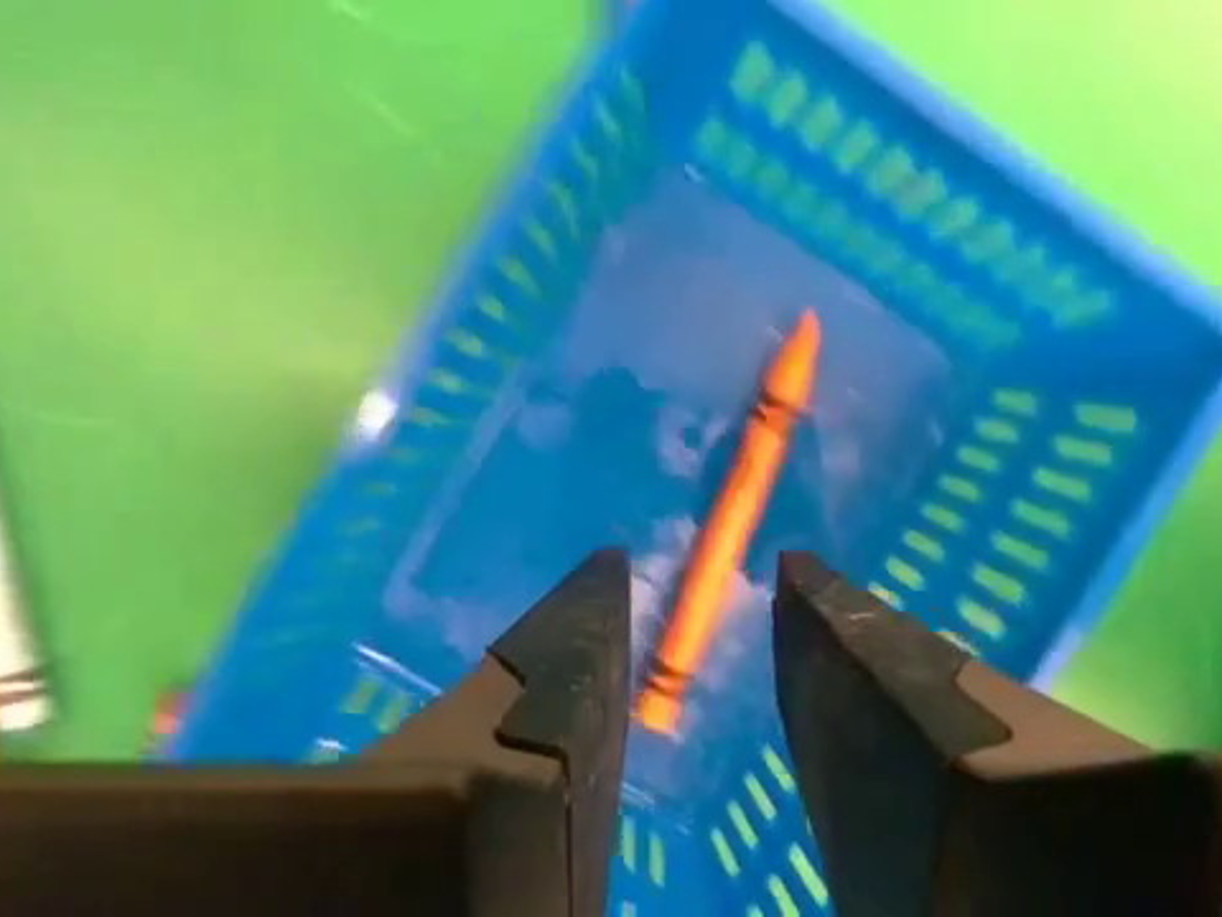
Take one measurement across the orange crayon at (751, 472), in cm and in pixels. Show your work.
Actual size ≈ 9.4 cm
Endpoints: (647, 727), (814, 319)
Size in the image = √((814 - 647)² + (727 - 319)²) = 441 px
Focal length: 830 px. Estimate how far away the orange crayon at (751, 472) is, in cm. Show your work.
Distance from the camera = focal length × actual size / size in the image = 830 × 9.4 / 441 = 17.7 cm
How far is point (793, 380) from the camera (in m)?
0.17
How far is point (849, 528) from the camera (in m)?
0.18
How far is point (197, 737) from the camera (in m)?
0.12
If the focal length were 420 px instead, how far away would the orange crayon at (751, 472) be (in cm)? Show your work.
Distance from the camera = focal length × actual size / size in the image = 420 × 9.4 / 441 = 9.0 cm
